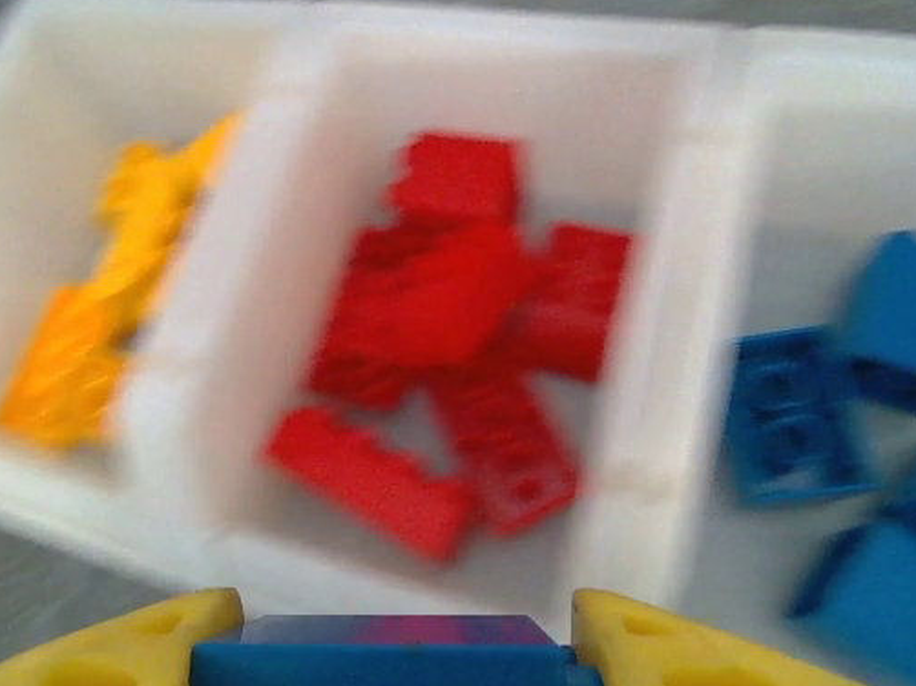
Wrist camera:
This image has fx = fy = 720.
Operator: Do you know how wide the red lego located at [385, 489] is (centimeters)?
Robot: 2.1
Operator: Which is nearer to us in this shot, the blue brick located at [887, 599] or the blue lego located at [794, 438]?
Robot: blue brick
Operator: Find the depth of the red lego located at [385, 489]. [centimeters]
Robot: 20.9
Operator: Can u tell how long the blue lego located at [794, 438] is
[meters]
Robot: 0.049
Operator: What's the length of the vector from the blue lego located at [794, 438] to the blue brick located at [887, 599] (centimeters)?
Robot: 4.9
